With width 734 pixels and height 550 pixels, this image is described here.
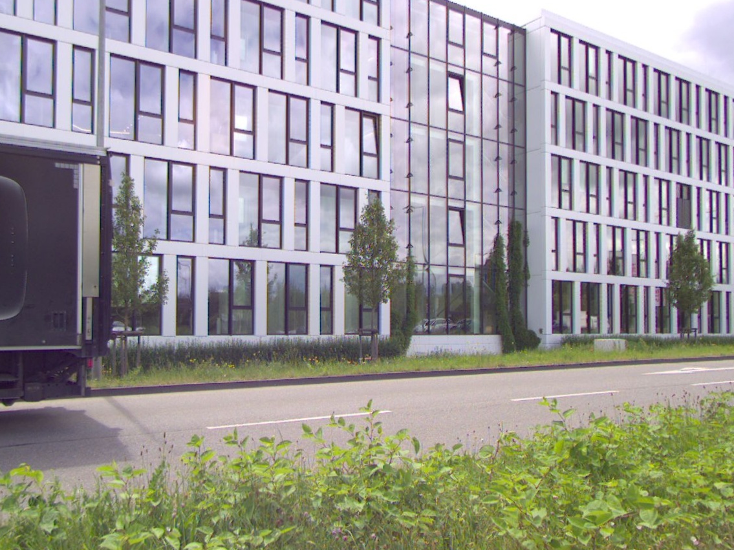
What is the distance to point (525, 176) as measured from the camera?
39.2m

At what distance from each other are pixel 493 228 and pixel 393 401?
94.1 ft

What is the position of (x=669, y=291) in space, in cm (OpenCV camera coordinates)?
(1623, 96, 3751)

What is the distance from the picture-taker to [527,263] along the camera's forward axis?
38.9 meters

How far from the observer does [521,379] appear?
44.9ft

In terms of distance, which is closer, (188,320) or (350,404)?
(350,404)

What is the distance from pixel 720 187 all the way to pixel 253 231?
125 ft

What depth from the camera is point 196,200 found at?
24.5 m

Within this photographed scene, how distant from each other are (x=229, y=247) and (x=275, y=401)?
16.4 metres

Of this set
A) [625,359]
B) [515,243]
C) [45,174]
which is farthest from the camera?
[515,243]

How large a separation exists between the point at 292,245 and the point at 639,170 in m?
27.9

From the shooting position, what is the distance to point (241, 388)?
36.6 feet

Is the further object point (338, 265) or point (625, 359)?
point (338, 265)

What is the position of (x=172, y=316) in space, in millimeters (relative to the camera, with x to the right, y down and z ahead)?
(-7418, 1502, 23608)

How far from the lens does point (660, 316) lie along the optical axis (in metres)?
47.0

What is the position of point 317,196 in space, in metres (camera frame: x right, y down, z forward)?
(-2.25, -3.34, 28.28)

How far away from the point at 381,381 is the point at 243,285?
18.9 metres

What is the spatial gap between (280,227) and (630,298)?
2705cm

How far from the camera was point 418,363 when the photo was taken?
50.1ft

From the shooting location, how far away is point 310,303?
2772 centimetres

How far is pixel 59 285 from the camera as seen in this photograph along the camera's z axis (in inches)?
289

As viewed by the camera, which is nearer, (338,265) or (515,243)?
(338,265)

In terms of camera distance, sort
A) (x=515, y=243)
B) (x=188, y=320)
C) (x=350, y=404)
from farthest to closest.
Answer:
(x=515, y=243) → (x=188, y=320) → (x=350, y=404)
